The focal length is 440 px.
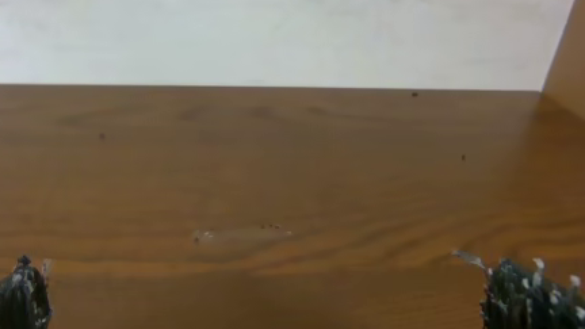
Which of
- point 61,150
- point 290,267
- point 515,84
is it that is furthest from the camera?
point 515,84

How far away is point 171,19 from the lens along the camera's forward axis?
21.33 inches

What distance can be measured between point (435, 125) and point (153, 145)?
13.87 inches

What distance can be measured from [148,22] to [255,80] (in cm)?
16.1

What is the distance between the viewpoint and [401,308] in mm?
319

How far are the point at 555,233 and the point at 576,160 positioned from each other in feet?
0.559

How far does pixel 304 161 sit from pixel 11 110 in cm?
34.7

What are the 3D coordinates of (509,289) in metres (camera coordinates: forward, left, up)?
(0.088, -0.041, -0.024)

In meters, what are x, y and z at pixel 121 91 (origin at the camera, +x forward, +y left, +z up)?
(0.559, 0.226, 0.096)

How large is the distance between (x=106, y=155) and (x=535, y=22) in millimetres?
607

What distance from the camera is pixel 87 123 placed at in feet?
1.575

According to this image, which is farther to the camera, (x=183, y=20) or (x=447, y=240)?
(x=183, y=20)

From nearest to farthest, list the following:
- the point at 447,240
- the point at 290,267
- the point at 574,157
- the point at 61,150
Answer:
the point at 290,267
the point at 447,240
the point at 61,150
the point at 574,157

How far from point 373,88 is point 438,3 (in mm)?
142

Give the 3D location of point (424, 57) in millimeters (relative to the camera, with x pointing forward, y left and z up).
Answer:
(639, -188, 154)

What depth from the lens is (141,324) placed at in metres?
0.280

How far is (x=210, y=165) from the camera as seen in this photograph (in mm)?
440

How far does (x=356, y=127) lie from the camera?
54.5 cm

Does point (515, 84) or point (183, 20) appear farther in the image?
point (515, 84)

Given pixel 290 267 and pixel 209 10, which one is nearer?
pixel 290 267

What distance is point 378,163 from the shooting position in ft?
1.573

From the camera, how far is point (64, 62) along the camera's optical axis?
54.4 cm

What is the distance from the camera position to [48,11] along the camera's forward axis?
0.507 m
